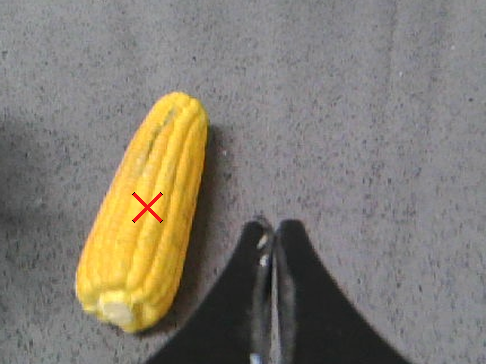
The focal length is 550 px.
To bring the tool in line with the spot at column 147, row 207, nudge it left.
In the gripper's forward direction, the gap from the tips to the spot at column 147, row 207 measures 14.8 cm.
